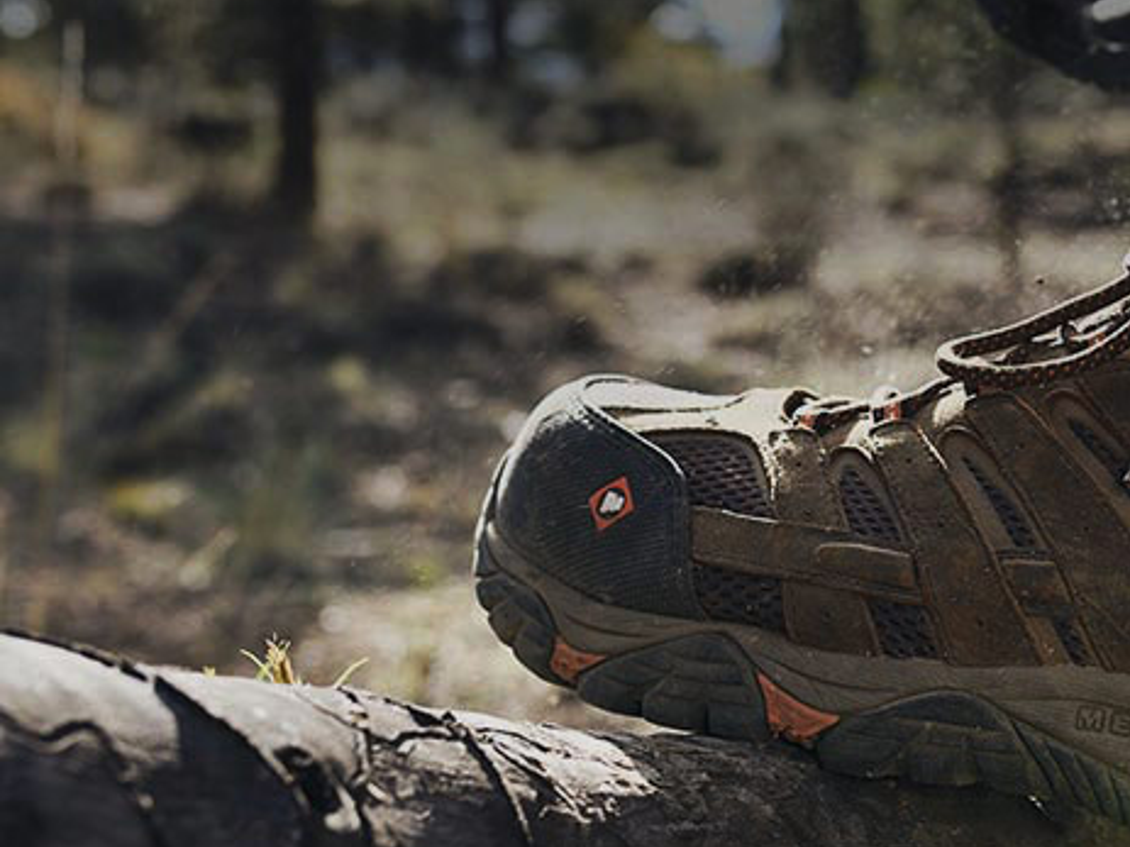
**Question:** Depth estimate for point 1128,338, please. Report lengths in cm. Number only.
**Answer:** 56.4

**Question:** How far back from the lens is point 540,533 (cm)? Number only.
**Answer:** 59.8

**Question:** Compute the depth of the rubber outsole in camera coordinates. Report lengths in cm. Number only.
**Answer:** 56.0

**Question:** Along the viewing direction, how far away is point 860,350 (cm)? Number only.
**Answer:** 88.5

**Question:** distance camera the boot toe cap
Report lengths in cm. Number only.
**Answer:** 59.6

